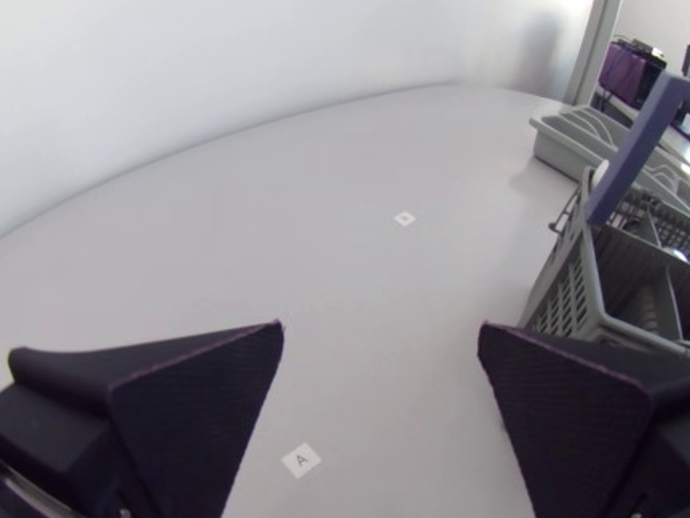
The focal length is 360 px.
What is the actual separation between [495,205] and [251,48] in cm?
36.4

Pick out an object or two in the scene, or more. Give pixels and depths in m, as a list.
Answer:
- grey tray (580, 131): 0.444 m
- small white tag (302, 458): 0.182 m

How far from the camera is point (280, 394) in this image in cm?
21.0

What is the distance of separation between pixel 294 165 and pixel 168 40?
0.220 metres

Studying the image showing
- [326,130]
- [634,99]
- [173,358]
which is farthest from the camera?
[634,99]

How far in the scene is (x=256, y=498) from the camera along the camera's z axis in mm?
162

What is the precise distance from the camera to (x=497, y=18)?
0.690m

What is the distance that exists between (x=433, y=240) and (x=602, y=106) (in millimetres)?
1293

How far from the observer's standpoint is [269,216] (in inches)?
12.99

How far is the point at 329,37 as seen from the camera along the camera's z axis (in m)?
0.471

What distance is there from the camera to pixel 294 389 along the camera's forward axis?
0.698 ft

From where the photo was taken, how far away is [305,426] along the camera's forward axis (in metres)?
0.196

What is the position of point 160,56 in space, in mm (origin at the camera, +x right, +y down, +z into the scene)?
(-221, -228, 334)

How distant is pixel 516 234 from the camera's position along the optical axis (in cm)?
33.3

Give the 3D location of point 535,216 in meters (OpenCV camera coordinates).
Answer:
(0.210, -0.045, 0.359)

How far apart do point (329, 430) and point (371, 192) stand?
24.3 centimetres

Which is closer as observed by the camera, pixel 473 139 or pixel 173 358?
pixel 173 358

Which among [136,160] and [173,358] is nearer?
[173,358]
